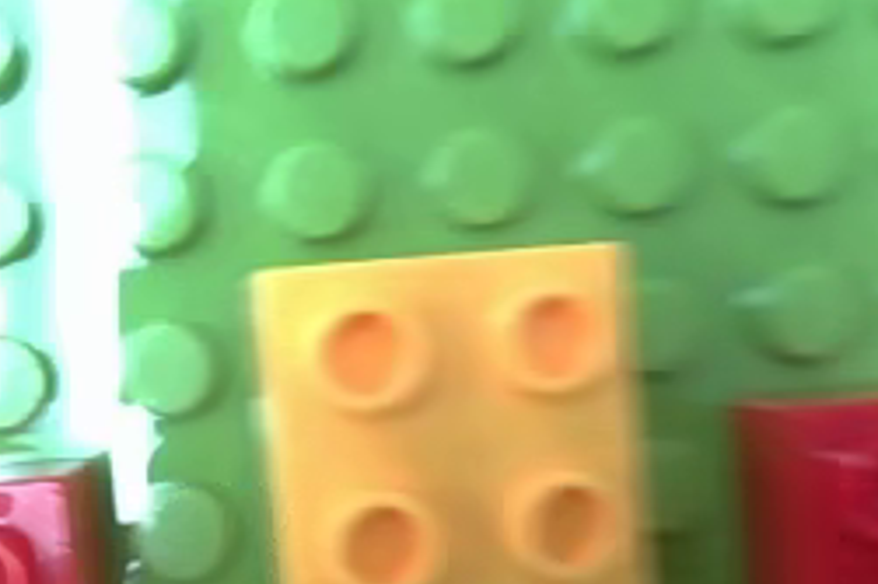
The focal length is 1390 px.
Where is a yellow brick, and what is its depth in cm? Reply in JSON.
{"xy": [449, 393], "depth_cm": 11.8}
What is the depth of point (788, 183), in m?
0.139
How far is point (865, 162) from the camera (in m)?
0.141
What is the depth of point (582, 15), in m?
0.137
